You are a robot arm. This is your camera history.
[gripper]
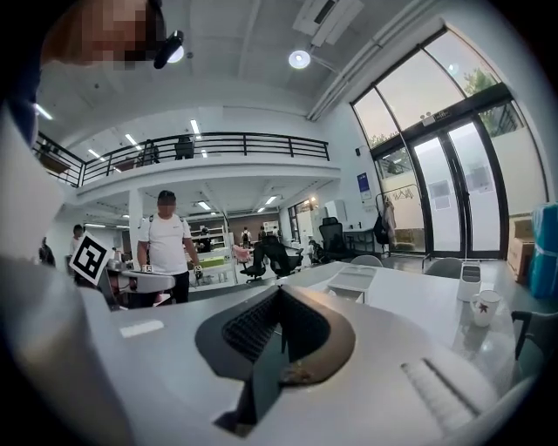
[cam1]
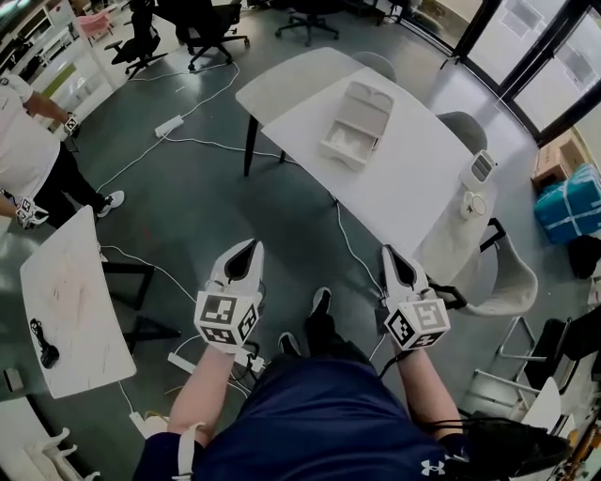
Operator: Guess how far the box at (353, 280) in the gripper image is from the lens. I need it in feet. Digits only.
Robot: 1.7
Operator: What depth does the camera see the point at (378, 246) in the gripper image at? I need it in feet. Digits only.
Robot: 8.6
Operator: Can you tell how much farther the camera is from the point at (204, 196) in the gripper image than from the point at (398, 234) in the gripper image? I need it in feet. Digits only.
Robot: 5.5
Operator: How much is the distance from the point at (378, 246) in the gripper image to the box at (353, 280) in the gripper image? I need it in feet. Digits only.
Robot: 9.4
